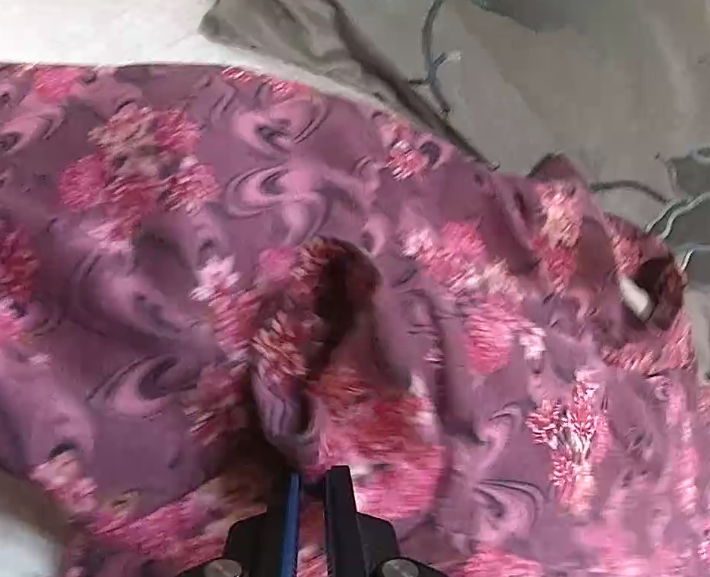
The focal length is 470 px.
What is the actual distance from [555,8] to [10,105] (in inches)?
9.92

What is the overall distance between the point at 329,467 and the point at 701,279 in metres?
0.312

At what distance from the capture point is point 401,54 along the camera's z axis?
0.706 ft

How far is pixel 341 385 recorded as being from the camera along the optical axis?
0.355 ft

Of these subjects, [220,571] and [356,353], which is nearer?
[220,571]

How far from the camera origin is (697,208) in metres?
0.243

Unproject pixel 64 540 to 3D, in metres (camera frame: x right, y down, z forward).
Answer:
(-0.074, 0.062, 0.089)

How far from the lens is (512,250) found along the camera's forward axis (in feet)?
0.661

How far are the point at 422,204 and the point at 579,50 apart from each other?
13.8cm

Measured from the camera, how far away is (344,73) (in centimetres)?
22.6

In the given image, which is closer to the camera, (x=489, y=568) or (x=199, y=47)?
(x=489, y=568)

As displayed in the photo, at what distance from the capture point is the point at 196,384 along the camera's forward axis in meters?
0.101

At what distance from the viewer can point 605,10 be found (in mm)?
195

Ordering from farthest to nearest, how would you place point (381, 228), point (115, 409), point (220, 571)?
point (381, 228) > point (115, 409) > point (220, 571)

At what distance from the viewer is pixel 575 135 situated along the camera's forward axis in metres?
0.231

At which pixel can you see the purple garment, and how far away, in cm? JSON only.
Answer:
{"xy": [94, 199], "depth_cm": 11.3}

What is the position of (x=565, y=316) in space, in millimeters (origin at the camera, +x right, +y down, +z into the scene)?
(100, 10, 205)

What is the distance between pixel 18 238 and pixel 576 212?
0.746ft
